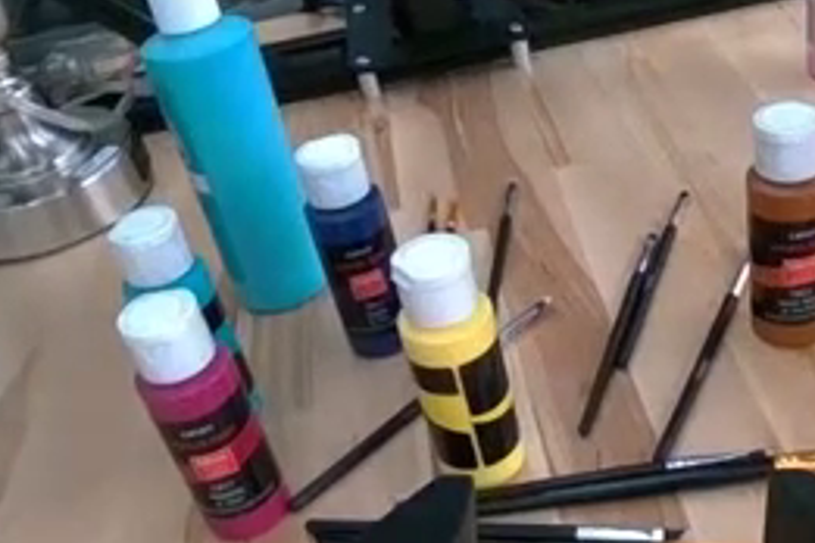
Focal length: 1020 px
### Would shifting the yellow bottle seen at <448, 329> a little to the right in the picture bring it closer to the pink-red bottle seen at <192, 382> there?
No

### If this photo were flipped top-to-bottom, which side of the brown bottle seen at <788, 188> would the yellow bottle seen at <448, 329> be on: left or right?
Left

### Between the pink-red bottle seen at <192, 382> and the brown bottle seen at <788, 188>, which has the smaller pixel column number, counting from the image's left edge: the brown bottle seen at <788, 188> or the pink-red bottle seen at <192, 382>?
The pink-red bottle

